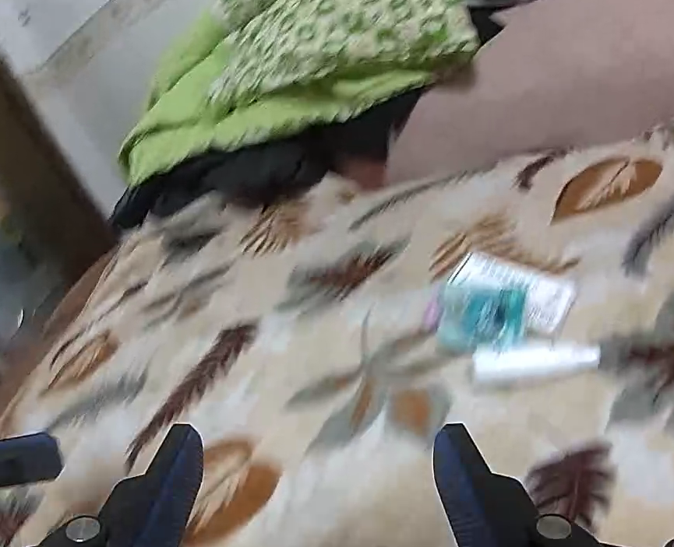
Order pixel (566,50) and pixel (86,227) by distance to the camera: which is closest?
Pixel (566,50)
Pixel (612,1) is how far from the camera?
55.6 centimeters
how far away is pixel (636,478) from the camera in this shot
23.2 centimeters
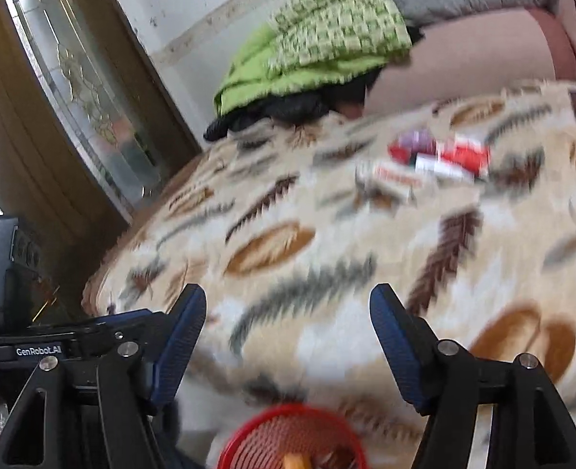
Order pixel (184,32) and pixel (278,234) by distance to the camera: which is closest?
Pixel (278,234)
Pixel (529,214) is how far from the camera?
28.3 centimeters
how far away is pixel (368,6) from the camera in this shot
63.7 centimeters
